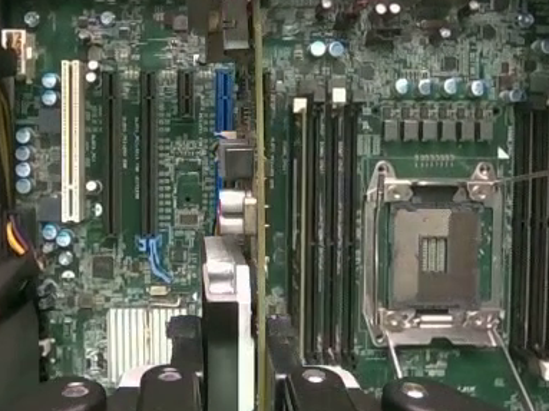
**Trimming one side off the image so that the green motherboard at pixel (128, 340) stays in, which side goes, the right or left?**
right

**If they were matching objects, which would take up fewer pixels in this wrist-camera shot, the gpu or the CPU socket?**
the CPU socket

**Suppose a calibration error shifted a marker from the gpu to the CPU socket. In which direction is the shift, left or right?**
right

**Reading the photo left to right like a line of English text, do you come to the CPU socket before or after the photo's centre?**
after

**Would tapping the green motherboard at pixel (128, 340) from the right move it closer to the middle of the image?**
no

